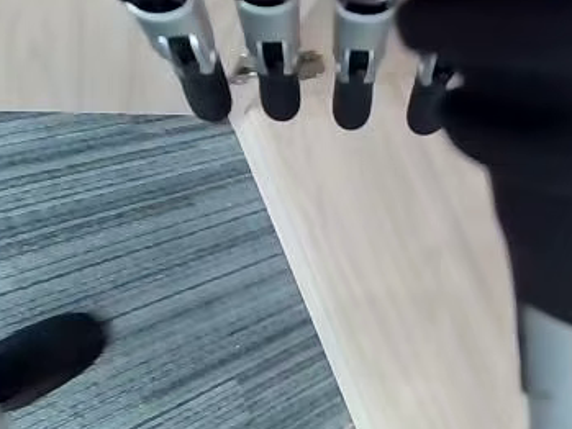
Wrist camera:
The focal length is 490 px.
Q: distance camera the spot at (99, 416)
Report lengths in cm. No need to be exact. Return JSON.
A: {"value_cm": 53}
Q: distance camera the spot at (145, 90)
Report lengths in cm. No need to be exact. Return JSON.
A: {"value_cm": 51}
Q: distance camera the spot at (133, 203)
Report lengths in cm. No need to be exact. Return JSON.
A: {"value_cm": 59}
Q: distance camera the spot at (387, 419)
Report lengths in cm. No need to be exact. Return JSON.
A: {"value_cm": 57}
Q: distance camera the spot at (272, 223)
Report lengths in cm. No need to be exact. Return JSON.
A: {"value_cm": 64}
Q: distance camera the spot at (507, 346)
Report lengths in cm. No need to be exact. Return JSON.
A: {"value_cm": 64}
